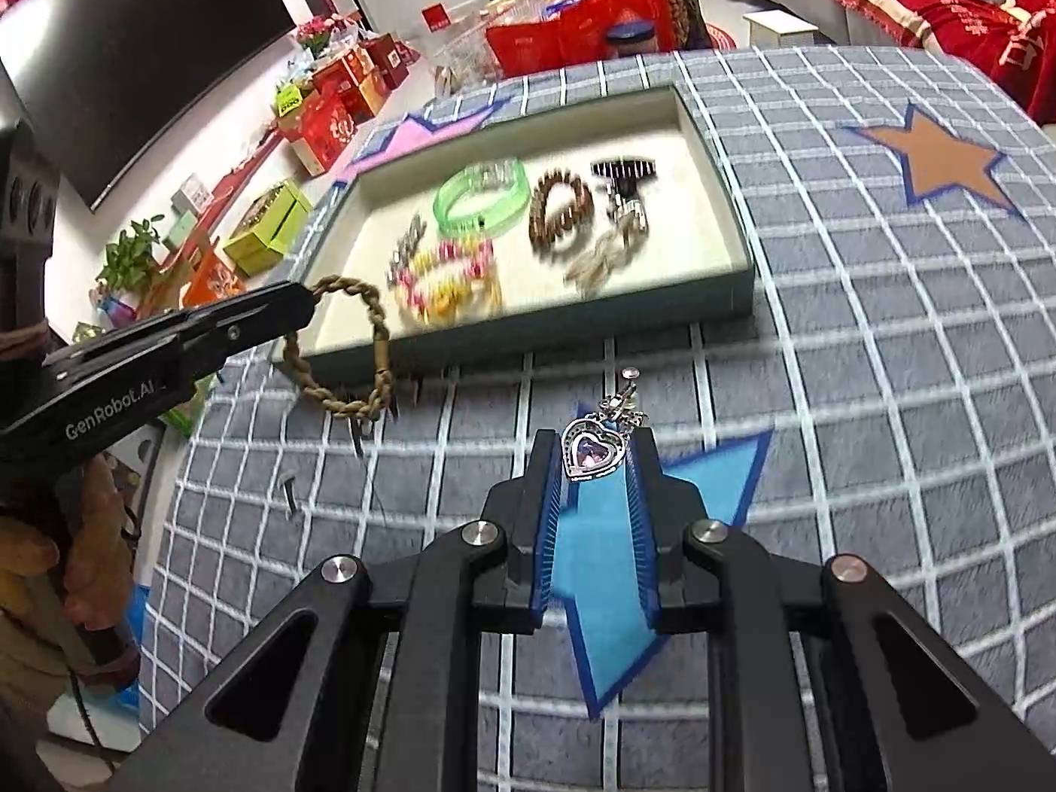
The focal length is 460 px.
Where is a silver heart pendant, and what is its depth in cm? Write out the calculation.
Position in the image: (591, 448)
Edge pixels: (589, 417), (598, 477)
Span in pixels = sqrt((598 - 589)^2 + (477 - 417)^2) = 61 px
Real span: about 1.8 cm
Distance from the camera = focal length * real span / span in pixels = 460 * 1.8 / 61 = 13.6 cm
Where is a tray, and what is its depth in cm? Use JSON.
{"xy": [378, 203], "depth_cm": 38.1}
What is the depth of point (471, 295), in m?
0.271
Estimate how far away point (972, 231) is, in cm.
21.2
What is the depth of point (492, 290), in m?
0.261
